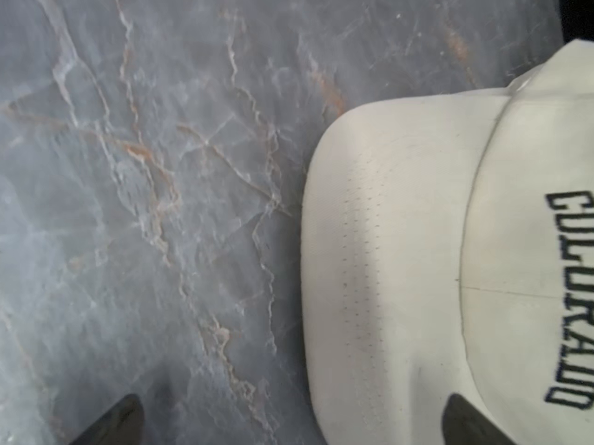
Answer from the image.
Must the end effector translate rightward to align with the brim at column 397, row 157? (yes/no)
yes
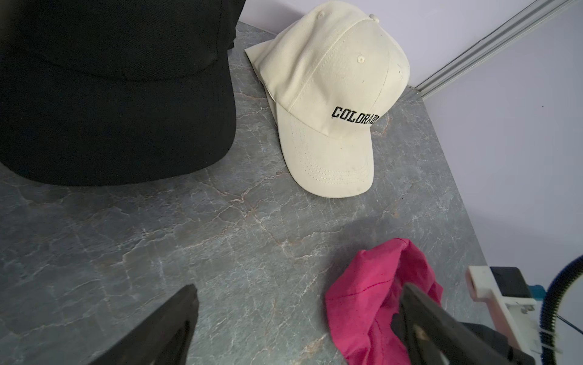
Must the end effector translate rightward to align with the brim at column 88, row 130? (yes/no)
no
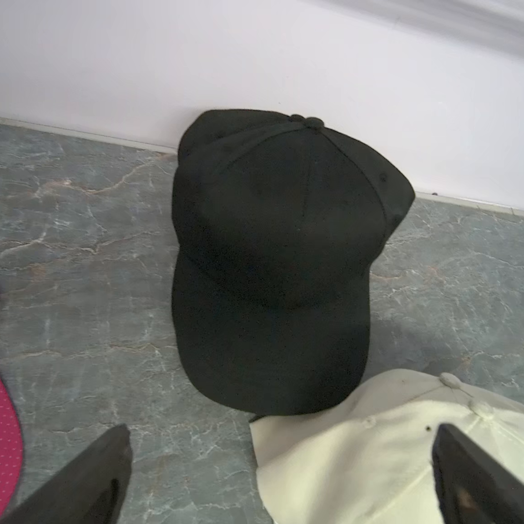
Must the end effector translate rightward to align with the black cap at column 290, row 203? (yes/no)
yes
